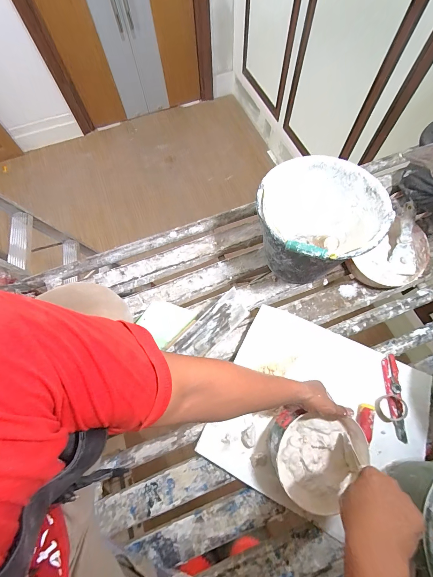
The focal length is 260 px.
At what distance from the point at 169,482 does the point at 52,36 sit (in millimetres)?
2293

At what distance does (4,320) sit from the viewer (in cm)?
17.5

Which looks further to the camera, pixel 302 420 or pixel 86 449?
pixel 302 420

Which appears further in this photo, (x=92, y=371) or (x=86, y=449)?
(x=86, y=449)

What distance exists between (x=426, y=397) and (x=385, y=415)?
10.3cm

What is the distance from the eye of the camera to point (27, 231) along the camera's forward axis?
44.89 inches

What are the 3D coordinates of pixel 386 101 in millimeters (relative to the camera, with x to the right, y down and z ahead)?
(996, -1096, 1527)

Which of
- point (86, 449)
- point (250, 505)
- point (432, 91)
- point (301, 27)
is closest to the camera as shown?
point (86, 449)

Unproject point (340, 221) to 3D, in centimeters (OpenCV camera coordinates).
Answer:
(33.0, -17.8, 69.3)

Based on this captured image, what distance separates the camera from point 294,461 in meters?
0.503

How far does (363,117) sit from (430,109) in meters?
0.474

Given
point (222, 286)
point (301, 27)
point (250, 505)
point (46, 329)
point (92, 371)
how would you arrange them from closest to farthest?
point (46, 329)
point (92, 371)
point (250, 505)
point (222, 286)
point (301, 27)

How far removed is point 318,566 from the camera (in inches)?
19.34

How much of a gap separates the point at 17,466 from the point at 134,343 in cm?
12.9

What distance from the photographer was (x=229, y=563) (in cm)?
50.4

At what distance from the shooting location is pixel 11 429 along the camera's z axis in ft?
0.540

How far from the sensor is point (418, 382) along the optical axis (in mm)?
590

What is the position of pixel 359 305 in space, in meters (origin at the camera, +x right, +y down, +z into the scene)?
(0.387, 0.045, 0.707)

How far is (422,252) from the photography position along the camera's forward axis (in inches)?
27.26

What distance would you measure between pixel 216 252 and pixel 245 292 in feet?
0.506

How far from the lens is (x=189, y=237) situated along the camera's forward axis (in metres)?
0.812

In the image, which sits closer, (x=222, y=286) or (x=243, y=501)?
(x=243, y=501)

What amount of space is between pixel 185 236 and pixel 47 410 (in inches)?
26.47
